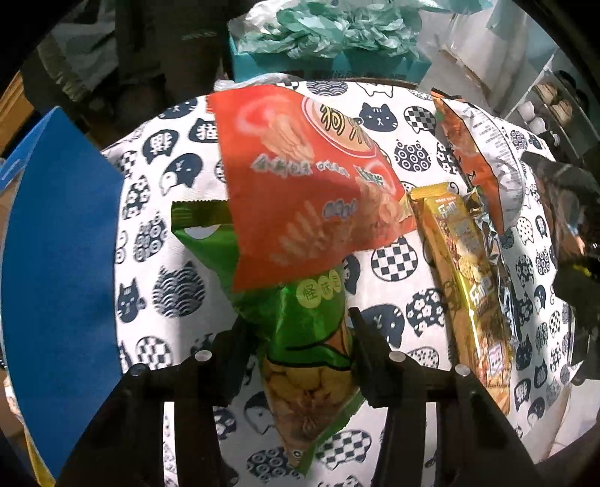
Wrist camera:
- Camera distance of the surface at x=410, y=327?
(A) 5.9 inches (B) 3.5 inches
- (A)
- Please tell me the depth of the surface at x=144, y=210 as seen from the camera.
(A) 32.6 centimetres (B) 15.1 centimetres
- (B)
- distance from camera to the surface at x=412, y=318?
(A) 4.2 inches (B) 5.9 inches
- (B)
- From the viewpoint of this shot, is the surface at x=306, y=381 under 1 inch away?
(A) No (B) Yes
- (A)
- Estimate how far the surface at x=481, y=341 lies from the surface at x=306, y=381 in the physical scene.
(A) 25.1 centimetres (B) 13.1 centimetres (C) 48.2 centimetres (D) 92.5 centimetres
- (B)
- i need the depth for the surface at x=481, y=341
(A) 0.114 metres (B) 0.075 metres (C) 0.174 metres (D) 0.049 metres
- (A)
